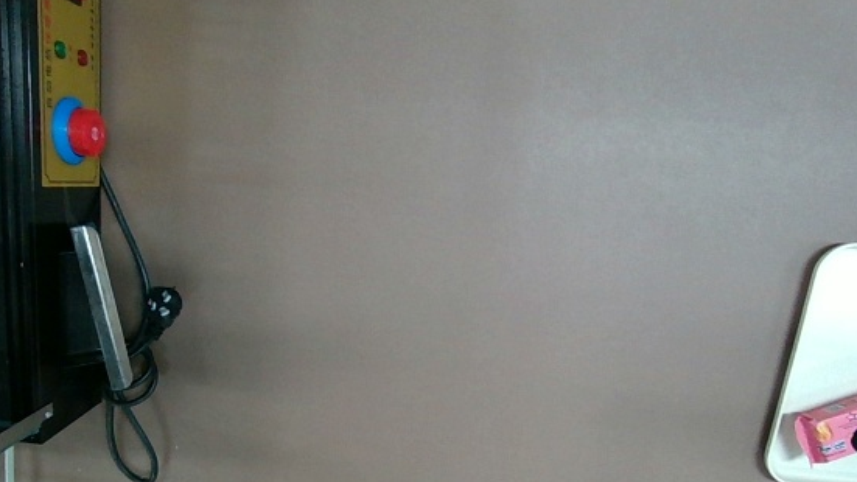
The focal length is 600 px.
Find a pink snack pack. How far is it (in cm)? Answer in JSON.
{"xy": [848, 426], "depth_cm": 58.4}
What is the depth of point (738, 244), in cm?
58.8
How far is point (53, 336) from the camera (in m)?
0.53
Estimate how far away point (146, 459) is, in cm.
67.1
